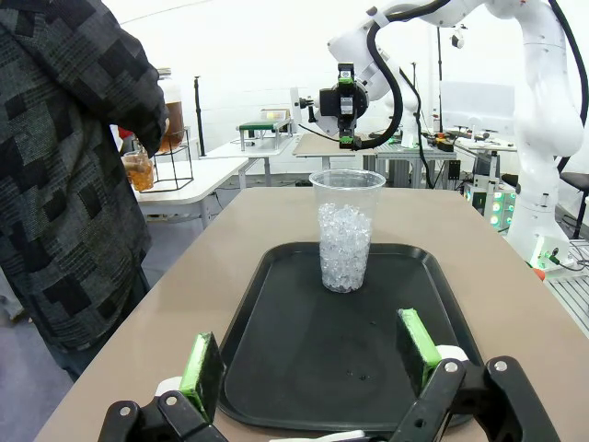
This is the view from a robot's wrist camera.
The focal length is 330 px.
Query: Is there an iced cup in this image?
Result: Yes
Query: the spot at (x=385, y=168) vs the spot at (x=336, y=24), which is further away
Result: The spot at (x=336, y=24)
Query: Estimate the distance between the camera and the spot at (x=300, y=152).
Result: 228 cm
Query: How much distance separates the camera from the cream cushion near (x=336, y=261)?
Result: Not in the image
